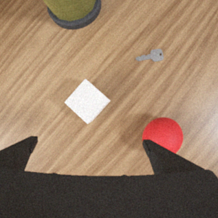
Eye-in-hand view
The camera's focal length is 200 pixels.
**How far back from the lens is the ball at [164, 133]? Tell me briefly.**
Roughly 23.5 cm.

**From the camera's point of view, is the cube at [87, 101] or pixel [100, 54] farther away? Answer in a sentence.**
That would be pixel [100, 54].

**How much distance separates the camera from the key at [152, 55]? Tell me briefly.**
Looks like 28.4 cm.

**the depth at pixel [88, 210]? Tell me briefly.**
6.8 cm or so.

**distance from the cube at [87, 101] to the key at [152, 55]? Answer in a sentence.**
It's about 12.1 cm.

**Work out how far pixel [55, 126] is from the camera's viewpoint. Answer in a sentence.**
Pixel [55, 126] sits about 29.7 cm away.

